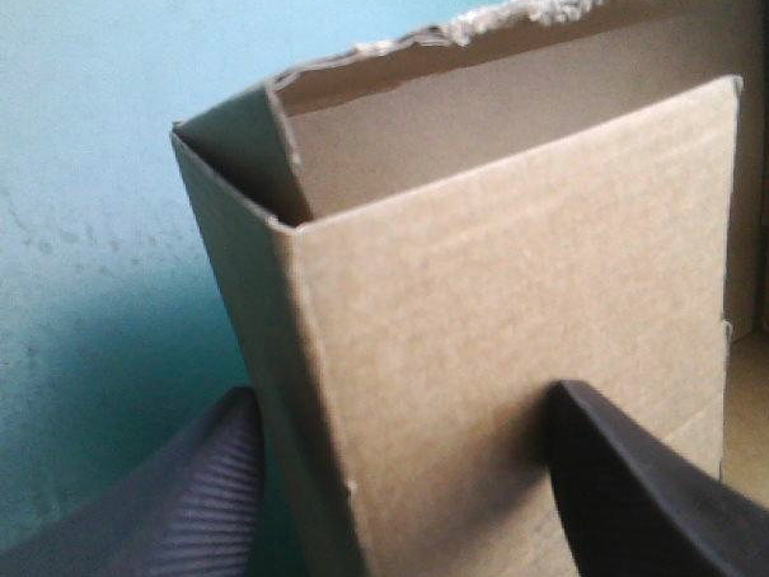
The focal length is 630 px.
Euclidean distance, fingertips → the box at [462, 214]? About 46 mm.
